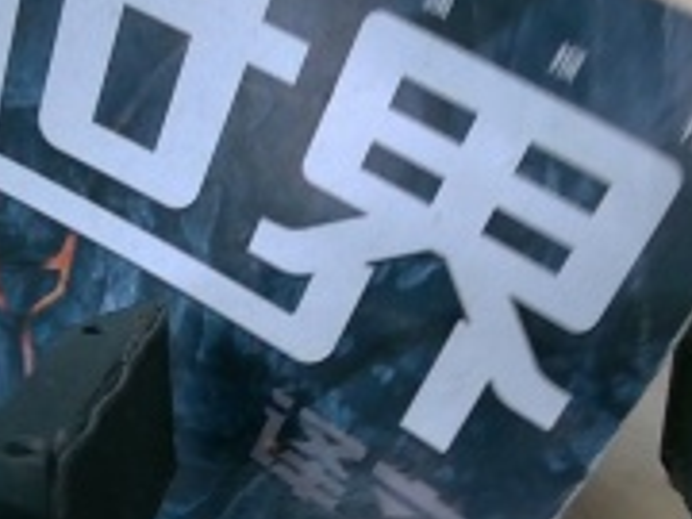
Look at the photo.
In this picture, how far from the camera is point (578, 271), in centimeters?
Somewhere near 8.0 cm.
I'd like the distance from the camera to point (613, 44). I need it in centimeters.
Around 7.6 cm.
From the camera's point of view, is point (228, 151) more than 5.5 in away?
No
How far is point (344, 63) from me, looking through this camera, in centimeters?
8.2 cm or so.
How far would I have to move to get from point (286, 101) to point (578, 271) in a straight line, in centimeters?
That's roughly 3.3 cm.
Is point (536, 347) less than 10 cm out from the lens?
Yes
